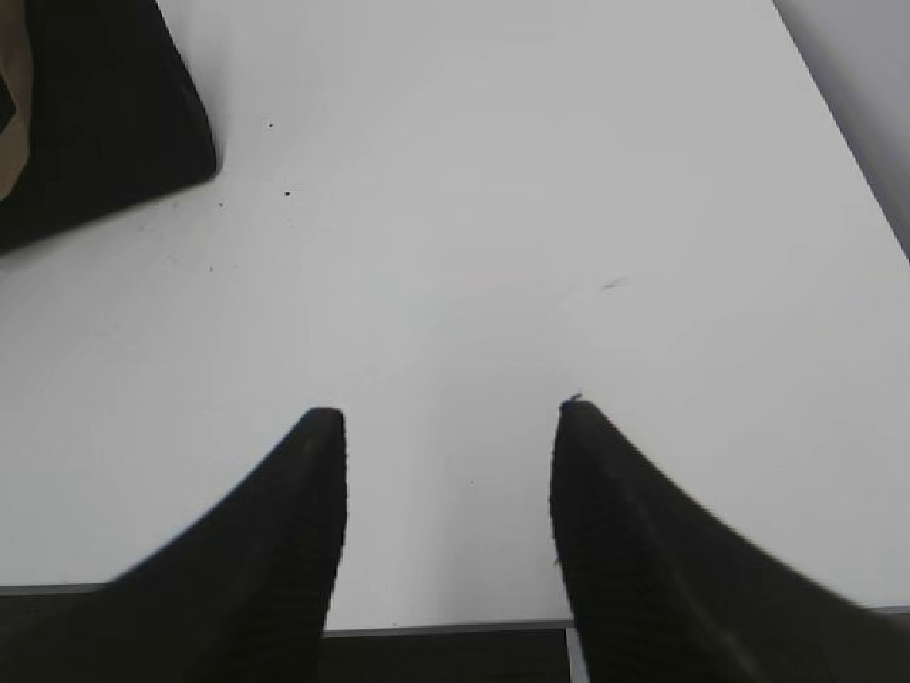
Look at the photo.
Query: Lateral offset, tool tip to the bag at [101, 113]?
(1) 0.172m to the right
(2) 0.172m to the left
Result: (2)
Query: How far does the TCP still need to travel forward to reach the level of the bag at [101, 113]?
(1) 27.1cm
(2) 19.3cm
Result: (1)
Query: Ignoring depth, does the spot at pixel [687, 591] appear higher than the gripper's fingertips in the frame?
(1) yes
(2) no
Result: (2)
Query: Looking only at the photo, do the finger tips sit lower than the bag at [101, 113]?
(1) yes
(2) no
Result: (1)
